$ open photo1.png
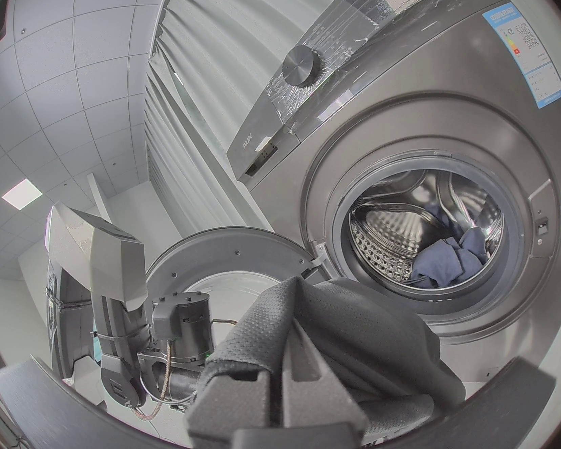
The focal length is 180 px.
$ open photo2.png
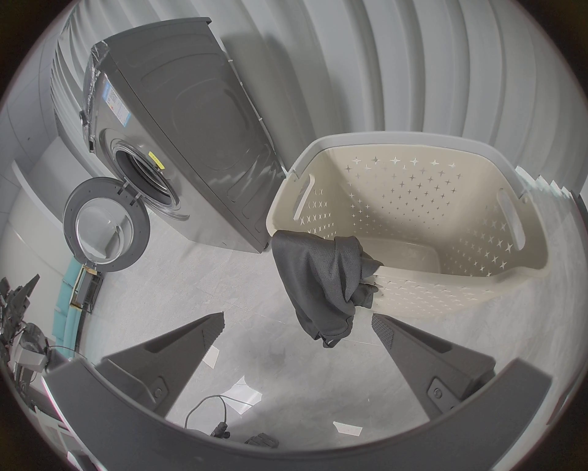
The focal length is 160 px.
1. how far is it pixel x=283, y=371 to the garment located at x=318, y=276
about 40.8 cm
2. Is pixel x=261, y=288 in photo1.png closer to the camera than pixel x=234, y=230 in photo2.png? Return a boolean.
true
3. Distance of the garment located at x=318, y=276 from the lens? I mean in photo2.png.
about 16.8 cm
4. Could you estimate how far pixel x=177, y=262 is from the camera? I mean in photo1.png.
about 29.5 cm
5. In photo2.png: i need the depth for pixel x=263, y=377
about 37.3 cm
